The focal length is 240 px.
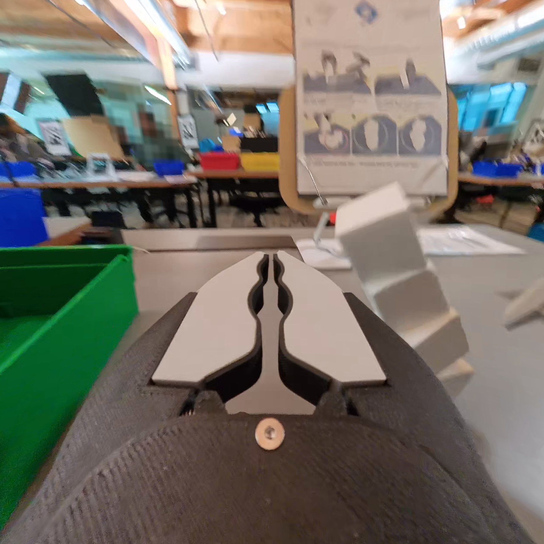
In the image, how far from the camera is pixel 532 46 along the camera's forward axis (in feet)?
14.776

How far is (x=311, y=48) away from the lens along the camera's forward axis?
1.425 feet

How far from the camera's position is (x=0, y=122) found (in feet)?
4.363

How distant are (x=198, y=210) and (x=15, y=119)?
8.109 ft

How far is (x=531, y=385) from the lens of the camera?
25.9 cm

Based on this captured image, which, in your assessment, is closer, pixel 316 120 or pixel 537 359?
pixel 537 359

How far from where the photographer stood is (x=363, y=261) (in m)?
0.159

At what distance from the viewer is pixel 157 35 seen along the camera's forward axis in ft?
15.854

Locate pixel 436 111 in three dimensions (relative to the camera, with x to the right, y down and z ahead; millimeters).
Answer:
(306, -301, 440)

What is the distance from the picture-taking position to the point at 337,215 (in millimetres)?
168

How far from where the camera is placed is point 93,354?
250 mm

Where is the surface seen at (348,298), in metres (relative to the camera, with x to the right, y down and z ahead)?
(0.030, 0.010, 0.093)

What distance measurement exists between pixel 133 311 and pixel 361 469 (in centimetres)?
37.3

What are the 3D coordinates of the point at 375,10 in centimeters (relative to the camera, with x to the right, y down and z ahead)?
(19.7, -49.4, 44.5)

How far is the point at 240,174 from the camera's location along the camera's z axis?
1.663 meters

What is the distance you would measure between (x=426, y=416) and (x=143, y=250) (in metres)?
0.617

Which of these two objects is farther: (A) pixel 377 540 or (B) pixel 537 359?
(B) pixel 537 359

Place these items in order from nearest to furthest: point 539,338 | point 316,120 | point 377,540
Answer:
1. point 377,540
2. point 539,338
3. point 316,120

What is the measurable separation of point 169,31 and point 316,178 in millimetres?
5620

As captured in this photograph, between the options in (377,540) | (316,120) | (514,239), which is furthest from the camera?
(514,239)

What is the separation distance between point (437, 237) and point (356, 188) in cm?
42.0

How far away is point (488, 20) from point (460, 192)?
211.59 inches

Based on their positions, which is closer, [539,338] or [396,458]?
[396,458]
